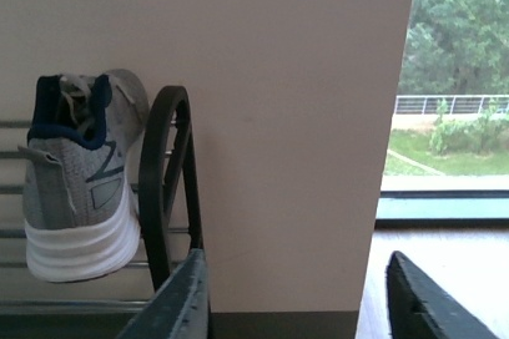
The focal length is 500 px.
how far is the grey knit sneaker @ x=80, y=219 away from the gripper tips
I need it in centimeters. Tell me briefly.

Approximately 26 cm.

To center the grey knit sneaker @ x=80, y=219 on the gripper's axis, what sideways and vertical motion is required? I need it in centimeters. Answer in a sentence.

It's 12 cm left and 13 cm down.

